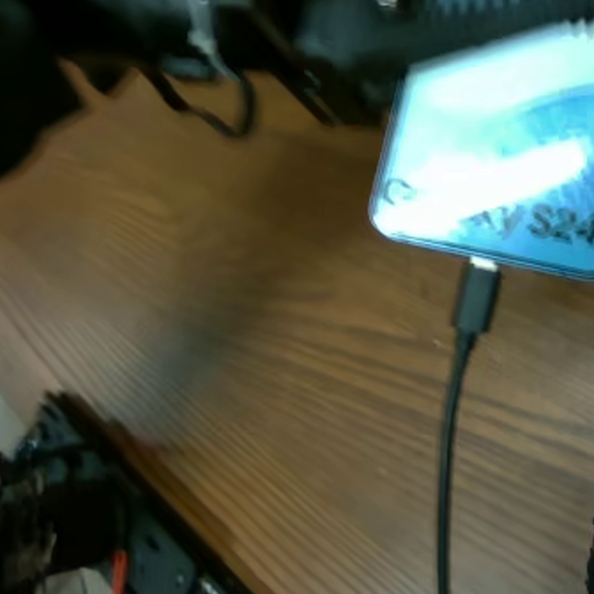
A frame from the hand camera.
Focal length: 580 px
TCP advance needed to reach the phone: 10.3 cm.
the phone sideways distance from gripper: Right: 5.7 cm.
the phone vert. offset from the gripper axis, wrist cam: Up: 4.1 cm.
